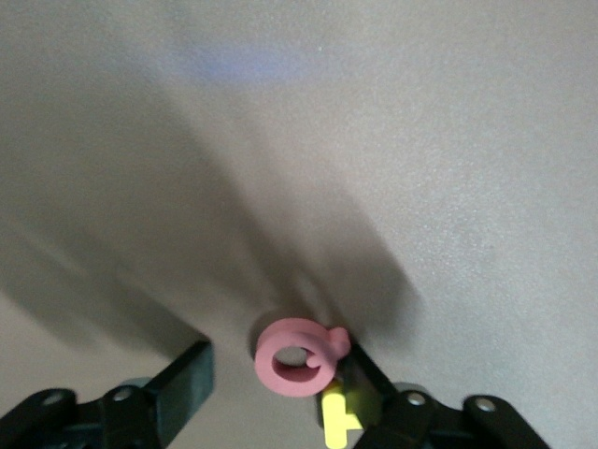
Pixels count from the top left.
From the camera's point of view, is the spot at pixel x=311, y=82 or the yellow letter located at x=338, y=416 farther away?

The yellow letter located at x=338, y=416.

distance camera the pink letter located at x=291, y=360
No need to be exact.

About 6 in.

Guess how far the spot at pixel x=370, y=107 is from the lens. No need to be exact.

About 4 in.

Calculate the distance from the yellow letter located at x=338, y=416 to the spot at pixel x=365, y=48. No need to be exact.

About 5 in.

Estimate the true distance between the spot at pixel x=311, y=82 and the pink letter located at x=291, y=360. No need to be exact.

About 4 in.

